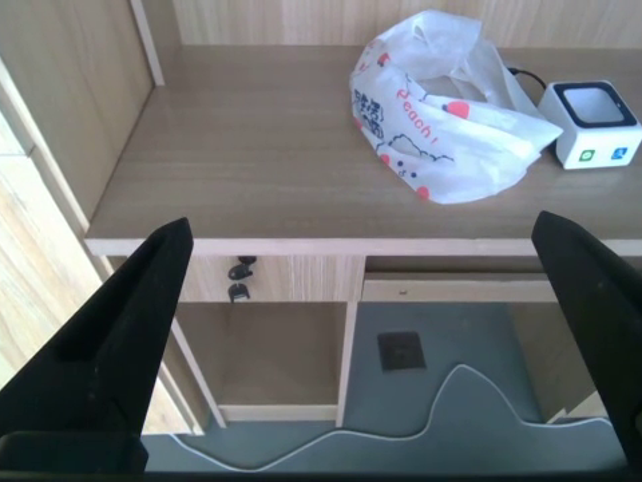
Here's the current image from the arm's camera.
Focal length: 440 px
**Question:** For this photo, is the bag at pixel column 440, row 115 or the point at column 269, row 311 closer to the camera?
**Answer:** The bag at pixel column 440, row 115 sits closer.

**Question:** Does the point at column 355, row 305 or the point at column 236, row 362 sit farther from the camera?
**Answer:** Probably the point at column 236, row 362.

**Question:** How far is the point at column 467, row 305 away from the bag at pixel column 440, row 115? Measure in cm.
**Answer:** They're about 78.8 centimetres apart.

**Question:** How far into the scene is the scanner at pixel column 597, row 123, counting from the camera? Measure in cm.
**Answer:** The scanner at pixel column 597, row 123 sits about 52.1 centimetres away.

**Question:** Less than 93 centimetres from the camera: is that where the point at column 637, row 157 is?
**Answer:** yes

**Question:** What is the depth value of the point at column 499, row 161? Measure in cm.
**Answer:** Roughly 46.4 centimetres.

